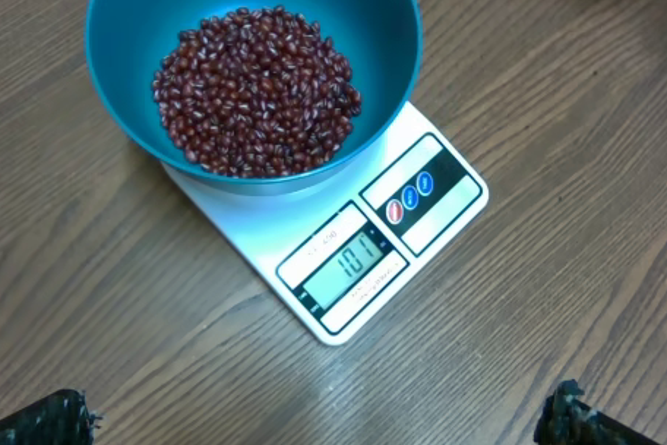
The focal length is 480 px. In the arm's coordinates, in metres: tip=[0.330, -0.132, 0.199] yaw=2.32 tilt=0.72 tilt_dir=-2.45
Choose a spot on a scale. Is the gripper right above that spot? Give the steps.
Scale: at (341, 239)
Where the gripper would land: (301, 393)
Error right in the picture ≈ 0.024 m
Error up in the picture ≈ 0.093 m
Picture right, in the arm's axes = (cos(yaw), sin(yaw)) = (cos(2.32), sin(2.32)) = (-0.681, 0.732)
Picture up, in the arm's axes = (-sin(yaw), cos(yaw)) = (-0.732, -0.681)
Move = error right × picture right + error up × picture up = 0.024 × (-0.681, 0.732) + 0.093 × (-0.732, -0.681) = (-0.084, -0.046) m
Goal = tip + move = (0.330, -0.132) + (-0.084, -0.046) = (0.246, -0.178) m
Distance to move = √((-0.084)² + (-0.046)²) = 0.096 m
Lined up (within 0.02 m)? 0.096 ≥ 0.02, so no
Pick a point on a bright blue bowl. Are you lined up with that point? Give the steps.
Bright blue bowl: at (367, 15)
Where the gripper would land: (301, 393)
Error right in the picture ≈ 0.033 m
Error up in the picture ≈ 0.218 m
Picture right, in the arm's axes = (cos(yaw), sin(yaw)) = (cos(2.32), sin(2.32)) = (-0.681, 0.732)
Picture up, in the arm's axes = (-sin(yaw), cos(yaw)) = (-0.732, -0.681)
Move = error right × picture right + error up × picture up = 0.033 × (-0.681, 0.732) + 0.218 × (-0.732, -0.681) = (-0.182, -0.124) m
Goal = tip + move = (0.330, -0.132) + (-0.182, -0.124) = (0.148, -0.256) m
Distance to move = √((-0.182)² + (-0.124)²) = 0.220 m
Lined up (within 0.02 m)? 0.220 ≥ 0.02, so no
